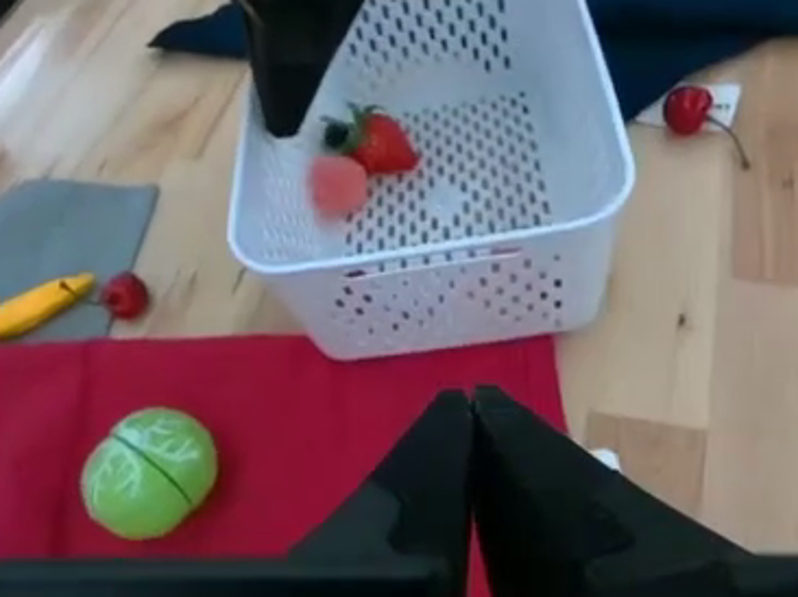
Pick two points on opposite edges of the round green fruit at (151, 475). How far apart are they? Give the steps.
True size ~ 4.4 cm
Opposite edges: (109, 433), (189, 513)
Apparent size = sqrt((189 - 109)**2 + (513 - 433)**2) = 113 px
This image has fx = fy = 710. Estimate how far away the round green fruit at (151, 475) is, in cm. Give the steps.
Depth = focal length * true size / apparent size = 710 * 4.4 / 113 = 27.6 cm
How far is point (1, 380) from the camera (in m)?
0.34
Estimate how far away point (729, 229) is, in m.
0.33
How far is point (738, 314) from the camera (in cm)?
30.2
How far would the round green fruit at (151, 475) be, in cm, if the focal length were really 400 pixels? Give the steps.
Depth = focal length * true size / apparent size = 400 * 4.4 / 113 = 15.6 cm
